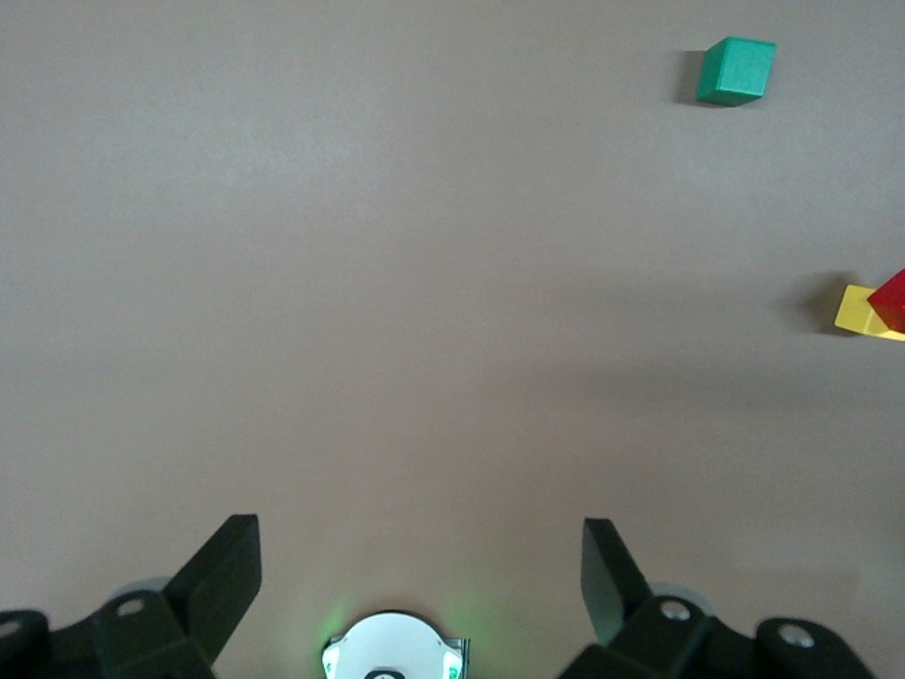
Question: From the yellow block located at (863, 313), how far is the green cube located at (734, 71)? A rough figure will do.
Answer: 303 mm

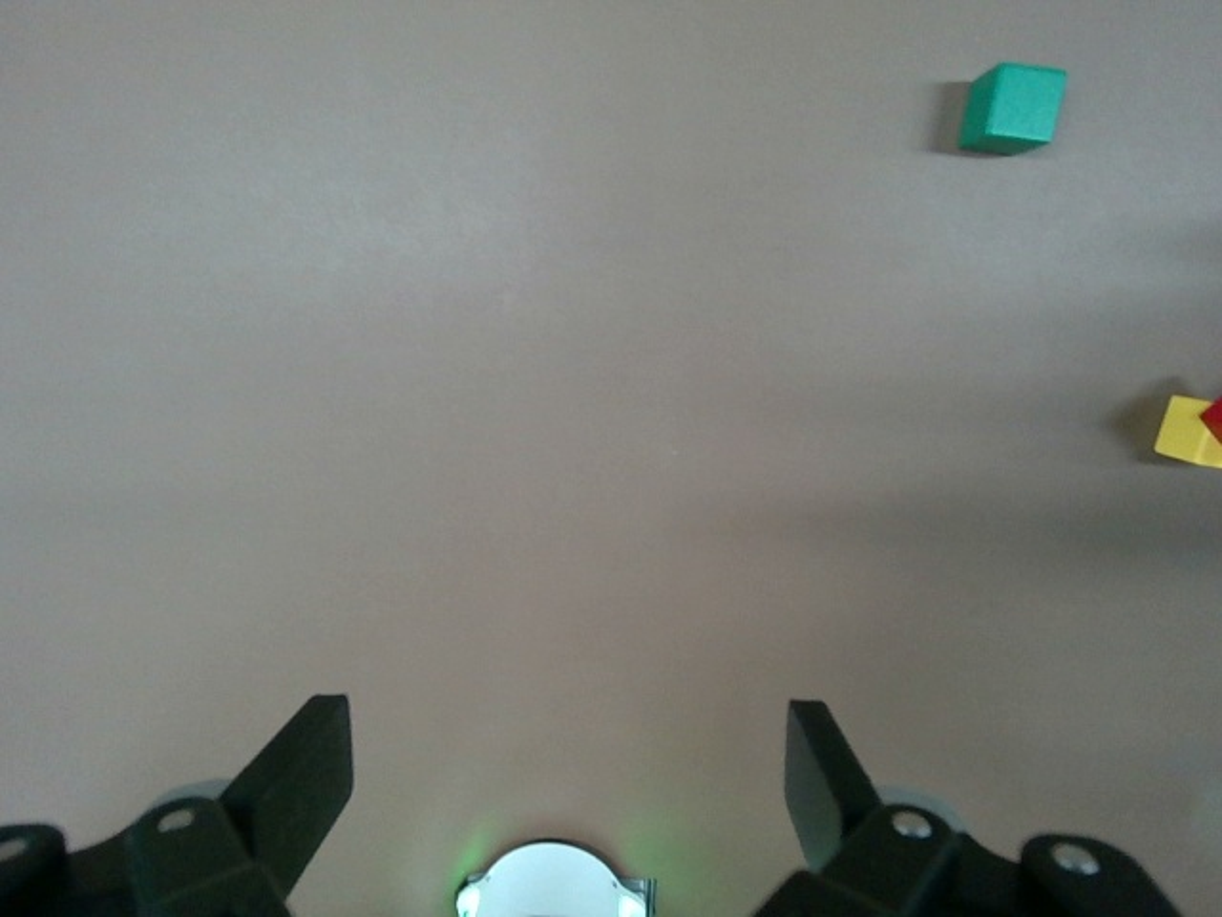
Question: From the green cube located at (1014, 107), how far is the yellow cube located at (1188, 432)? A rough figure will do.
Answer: 300 mm

